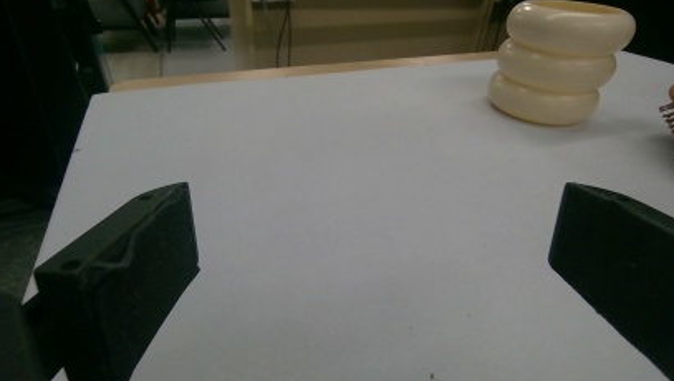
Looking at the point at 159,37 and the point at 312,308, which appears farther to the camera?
the point at 159,37

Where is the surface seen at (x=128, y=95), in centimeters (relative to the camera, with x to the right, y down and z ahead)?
(-21.2, -9.7, 35.9)

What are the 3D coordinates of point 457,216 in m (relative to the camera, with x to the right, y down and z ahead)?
(0.075, 0.016, 0.225)

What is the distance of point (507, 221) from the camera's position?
0.731ft

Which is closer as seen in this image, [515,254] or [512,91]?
[515,254]

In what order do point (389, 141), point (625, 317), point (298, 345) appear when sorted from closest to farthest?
point (625, 317) → point (298, 345) → point (389, 141)

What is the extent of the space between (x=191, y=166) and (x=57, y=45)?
1193 millimetres

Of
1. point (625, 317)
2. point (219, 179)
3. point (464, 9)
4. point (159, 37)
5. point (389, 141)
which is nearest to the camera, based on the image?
point (625, 317)

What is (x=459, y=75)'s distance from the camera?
1.502 feet

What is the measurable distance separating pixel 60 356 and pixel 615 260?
10.6 centimetres

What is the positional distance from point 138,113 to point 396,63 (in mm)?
377

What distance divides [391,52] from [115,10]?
7.686ft

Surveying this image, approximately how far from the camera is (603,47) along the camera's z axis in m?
0.30

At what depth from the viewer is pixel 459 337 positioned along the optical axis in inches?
6.18

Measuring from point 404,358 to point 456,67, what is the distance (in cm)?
43.2

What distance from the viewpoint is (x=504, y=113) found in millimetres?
362

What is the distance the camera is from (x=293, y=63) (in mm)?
1558

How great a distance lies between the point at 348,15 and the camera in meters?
1.51

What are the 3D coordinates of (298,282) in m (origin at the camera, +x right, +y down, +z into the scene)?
(-0.019, 0.046, 0.178)

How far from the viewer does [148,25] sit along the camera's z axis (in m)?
3.09

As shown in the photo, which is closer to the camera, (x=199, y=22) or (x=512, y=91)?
(x=512, y=91)

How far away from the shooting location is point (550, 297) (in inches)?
6.95

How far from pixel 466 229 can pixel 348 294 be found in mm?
87
